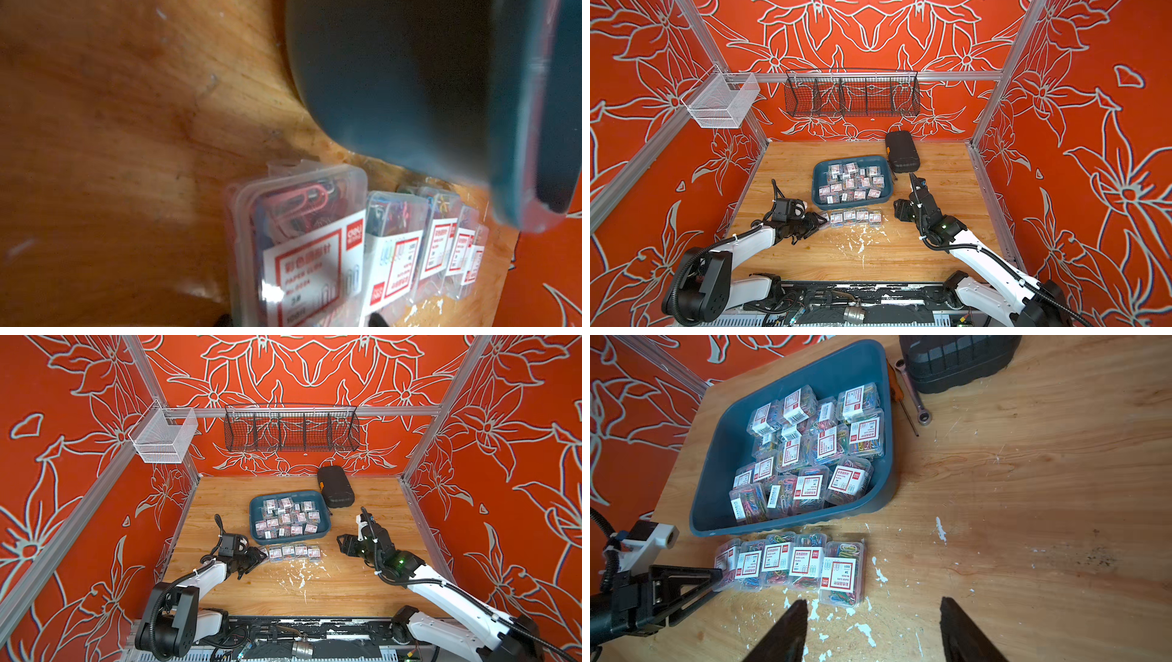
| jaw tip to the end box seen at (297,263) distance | 29 mm |
